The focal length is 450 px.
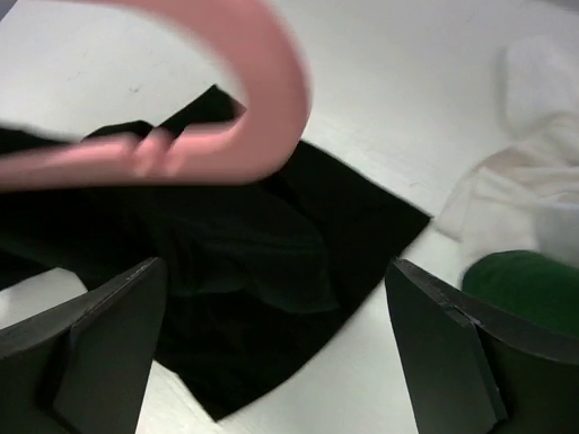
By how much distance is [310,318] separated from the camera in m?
0.387

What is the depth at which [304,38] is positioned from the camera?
47.2 centimetres

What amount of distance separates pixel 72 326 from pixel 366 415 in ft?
1.058

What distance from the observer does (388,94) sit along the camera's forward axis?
430 mm

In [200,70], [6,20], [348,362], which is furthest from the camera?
[6,20]

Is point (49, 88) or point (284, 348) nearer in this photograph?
point (284, 348)

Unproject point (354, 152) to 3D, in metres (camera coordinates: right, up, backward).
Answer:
(0.062, 0.061, -0.423)

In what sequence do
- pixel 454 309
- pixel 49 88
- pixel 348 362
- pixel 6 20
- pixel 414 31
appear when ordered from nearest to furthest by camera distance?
1. pixel 454 309
2. pixel 348 362
3. pixel 414 31
4. pixel 49 88
5. pixel 6 20

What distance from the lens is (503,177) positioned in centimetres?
36.9

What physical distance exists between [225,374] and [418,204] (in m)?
0.226

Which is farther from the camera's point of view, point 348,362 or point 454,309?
point 348,362

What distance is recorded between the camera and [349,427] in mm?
361

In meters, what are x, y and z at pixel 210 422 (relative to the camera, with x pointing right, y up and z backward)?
(-0.069, -0.179, -0.388)

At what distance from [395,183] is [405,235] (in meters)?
0.049

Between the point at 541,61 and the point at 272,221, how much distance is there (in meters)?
0.262

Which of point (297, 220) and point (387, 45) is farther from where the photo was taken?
point (387, 45)

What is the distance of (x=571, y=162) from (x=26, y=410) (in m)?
0.390

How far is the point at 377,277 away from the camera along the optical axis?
0.386 metres

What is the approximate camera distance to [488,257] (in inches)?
12.32

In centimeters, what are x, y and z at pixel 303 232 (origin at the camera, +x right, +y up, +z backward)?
(1.2, -1.4, -39.8)

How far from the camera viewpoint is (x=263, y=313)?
396 mm

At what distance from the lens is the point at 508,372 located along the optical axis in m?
0.072

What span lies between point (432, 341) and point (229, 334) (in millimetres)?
315
